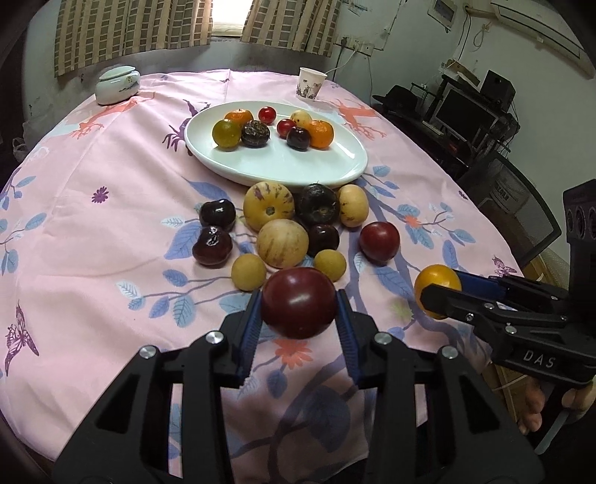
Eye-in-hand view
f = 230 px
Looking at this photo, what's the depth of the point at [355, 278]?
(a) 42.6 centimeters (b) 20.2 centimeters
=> (b)
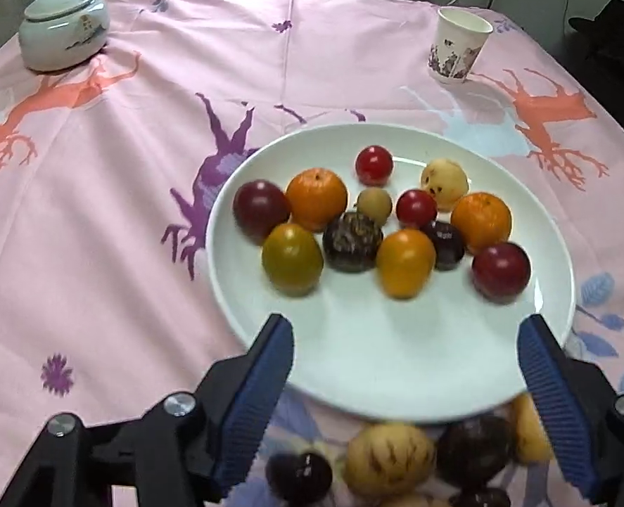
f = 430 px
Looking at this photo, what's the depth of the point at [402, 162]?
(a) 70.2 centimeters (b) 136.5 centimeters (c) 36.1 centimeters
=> (c)
